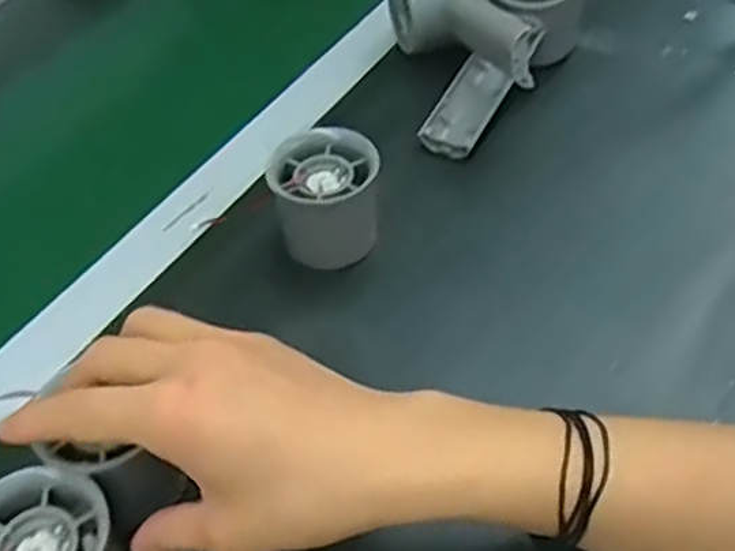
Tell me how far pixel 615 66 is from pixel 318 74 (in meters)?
0.198

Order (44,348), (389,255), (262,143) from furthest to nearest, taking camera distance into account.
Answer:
(262,143) → (389,255) → (44,348)

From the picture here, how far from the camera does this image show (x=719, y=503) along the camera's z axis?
0.272m

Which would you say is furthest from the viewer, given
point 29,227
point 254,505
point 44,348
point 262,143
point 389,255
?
point 29,227

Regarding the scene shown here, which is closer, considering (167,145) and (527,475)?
(527,475)

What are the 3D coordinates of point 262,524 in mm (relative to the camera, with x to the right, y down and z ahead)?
(-34, 80, 266)

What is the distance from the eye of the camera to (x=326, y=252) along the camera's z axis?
43.7cm

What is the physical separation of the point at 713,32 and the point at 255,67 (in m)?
0.469

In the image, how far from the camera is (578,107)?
527 millimetres

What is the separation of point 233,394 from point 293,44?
2.172ft

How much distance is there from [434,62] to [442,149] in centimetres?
8.3

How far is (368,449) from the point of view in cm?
26.4

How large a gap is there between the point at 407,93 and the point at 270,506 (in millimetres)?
336

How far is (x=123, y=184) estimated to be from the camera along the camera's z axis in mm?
899

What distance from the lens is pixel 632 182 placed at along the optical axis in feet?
1.583

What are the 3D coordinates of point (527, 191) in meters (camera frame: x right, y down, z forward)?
(0.090, -0.048, 0.478)

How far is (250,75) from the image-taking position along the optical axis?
0.887 m

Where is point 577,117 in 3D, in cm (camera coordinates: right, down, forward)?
(12.8, -9.6, 51.7)

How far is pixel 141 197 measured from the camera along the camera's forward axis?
2.983 ft

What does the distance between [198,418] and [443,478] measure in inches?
3.15

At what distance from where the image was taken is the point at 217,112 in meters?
0.903

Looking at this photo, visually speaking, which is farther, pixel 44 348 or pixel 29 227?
pixel 29 227
